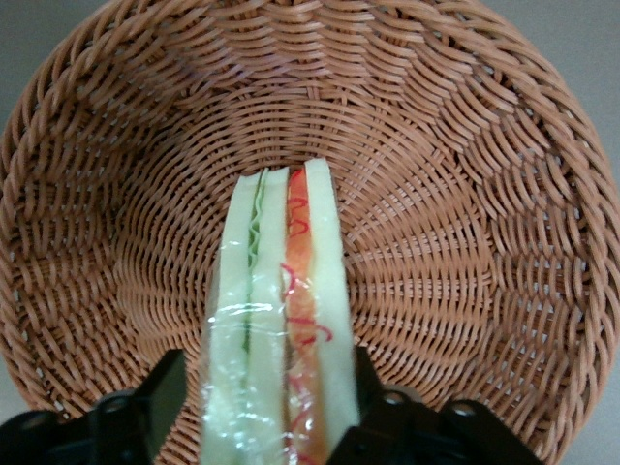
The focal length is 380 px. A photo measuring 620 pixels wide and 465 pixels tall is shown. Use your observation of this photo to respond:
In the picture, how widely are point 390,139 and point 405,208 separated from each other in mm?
37

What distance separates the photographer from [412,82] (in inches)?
6.76

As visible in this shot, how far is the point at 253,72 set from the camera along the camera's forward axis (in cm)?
18.8

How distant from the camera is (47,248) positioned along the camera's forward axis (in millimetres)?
196

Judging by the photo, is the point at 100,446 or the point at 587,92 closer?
the point at 100,446

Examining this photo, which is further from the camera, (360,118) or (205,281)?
(205,281)

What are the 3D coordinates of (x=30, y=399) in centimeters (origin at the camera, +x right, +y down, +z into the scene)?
(-14.7, 8.5, 19.5)

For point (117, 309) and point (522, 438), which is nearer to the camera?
point (522, 438)

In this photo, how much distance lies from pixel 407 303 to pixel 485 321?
4.5cm

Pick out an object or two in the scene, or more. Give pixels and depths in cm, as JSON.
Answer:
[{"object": "reddish-brown wicker basket", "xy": [466, 194], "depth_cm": 19.3}, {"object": "sandwich", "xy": [276, 291], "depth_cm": 14.9}]

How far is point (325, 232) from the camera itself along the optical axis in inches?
6.35

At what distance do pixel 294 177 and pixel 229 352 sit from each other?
80mm

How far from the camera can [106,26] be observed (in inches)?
6.08

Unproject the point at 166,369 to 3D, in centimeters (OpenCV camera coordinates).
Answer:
(-5.1, 4.6, 13.1)

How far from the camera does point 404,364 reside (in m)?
0.22

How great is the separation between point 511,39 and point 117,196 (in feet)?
0.68

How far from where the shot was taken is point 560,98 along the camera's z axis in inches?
5.59

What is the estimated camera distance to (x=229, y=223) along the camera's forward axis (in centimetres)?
16.8
